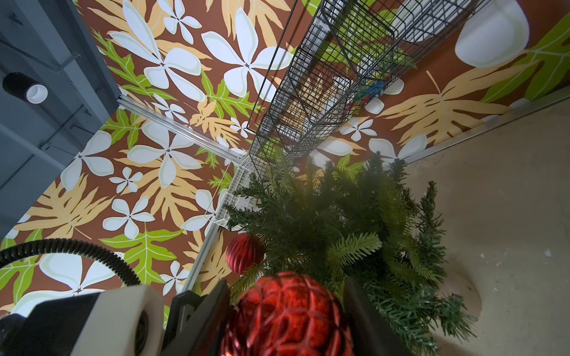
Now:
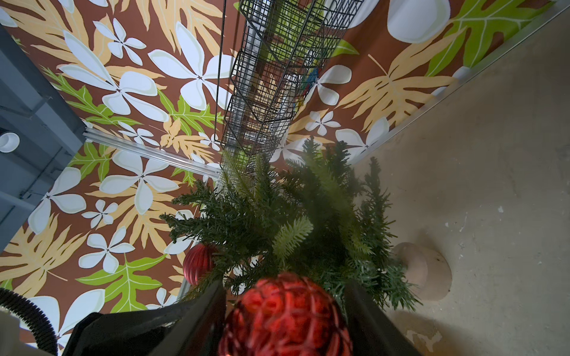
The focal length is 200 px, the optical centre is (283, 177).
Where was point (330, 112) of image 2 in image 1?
[370, 120]
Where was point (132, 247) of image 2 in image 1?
[152, 218]
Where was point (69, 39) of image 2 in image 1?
[126, 7]
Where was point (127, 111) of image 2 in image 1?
[166, 86]
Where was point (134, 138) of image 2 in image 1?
[165, 112]
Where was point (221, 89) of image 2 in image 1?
[266, 80]
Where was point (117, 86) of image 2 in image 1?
[162, 60]
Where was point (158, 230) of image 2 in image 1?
[178, 206]
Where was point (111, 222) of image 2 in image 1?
[135, 191]
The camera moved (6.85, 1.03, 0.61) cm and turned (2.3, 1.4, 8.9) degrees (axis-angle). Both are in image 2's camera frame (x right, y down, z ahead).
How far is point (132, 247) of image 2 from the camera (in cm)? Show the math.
Same point in image 1: (152, 218)
Lens distortion: small
Corrected for the turn = (152, 218) rotated by (-2.3, -1.4, -8.9) degrees = (152, 248)
Shift in x = 152 − 132 = 20 px
Pixels from centre = 152 − 283 = -131 px
Depth = (focal length × move right − pixels from centre × move ahead) ÷ shift = (200 × 6.85 − (-131) × 0.61) ÷ 20 = (1370 − (-79.91)) ÷ 20 = 1449.91 ÷ 20 = 72.5 cm
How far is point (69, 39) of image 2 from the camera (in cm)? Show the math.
Same point in image 1: (126, 7)
Lens distortion: small, but non-square pixels can throw off triangulation
Depth by eye ≈ 45.8 cm
